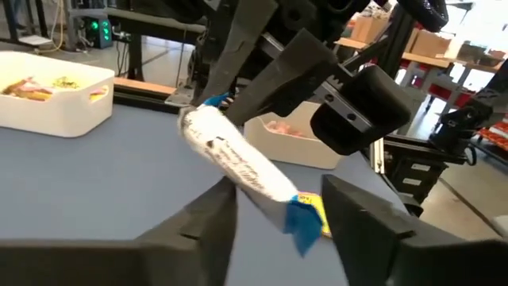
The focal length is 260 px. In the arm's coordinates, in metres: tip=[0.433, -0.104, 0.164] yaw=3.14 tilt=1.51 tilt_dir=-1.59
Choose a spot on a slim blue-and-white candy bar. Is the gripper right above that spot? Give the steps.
Slim blue-and-white candy bar: at (210, 133)
Going straight down, the gripper lands: below the image
Gap right in the image: about -0.032 m
Gap up in the image: about -0.002 m
Image right, in the arm's axes = (cos(yaw), sin(yaw)) = (cos(3.14), sin(3.14)) = (-1.000, 0.002)
Image up, in the arm's axes = (-sin(yaw), cos(yaw)) = (-0.002, -1.000)
Move = gap right * image right + gap up * image up = -0.032 * (-1.000, 0.002) + (-0.002) * (-0.002, -1.000) = (0.032, 0.002) m
Goal = tip + move = (0.433, -0.104) + (0.032, 0.002) = (0.465, -0.102) m
Length of the move = sqrt(0.032^2 + 0.002^2) = 0.032 m
Lined up (within 0.02 m)? 0.032 >= 0.02, so no
